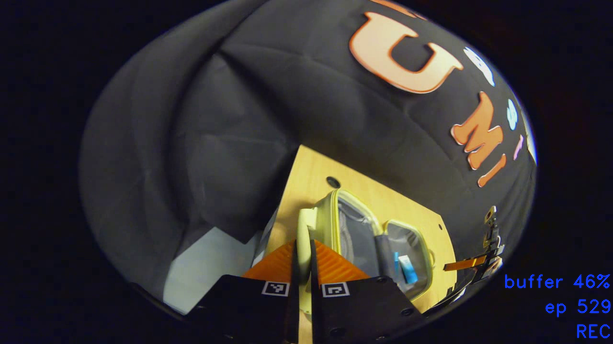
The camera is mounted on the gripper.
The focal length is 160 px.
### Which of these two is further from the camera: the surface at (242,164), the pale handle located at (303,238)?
surface at (242,164)

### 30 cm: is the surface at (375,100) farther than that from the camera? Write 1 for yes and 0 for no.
1

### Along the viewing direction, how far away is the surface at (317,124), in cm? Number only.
49.6

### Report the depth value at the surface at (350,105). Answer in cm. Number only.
41.4

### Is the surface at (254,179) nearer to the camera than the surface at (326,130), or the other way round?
surface at (326,130)

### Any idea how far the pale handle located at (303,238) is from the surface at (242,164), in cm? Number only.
50.9

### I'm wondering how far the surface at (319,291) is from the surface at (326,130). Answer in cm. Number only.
51.7

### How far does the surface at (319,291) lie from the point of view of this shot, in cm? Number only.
6.3

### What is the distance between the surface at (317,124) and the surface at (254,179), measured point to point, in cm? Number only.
36.6

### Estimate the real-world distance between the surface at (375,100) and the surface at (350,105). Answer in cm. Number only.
8.7

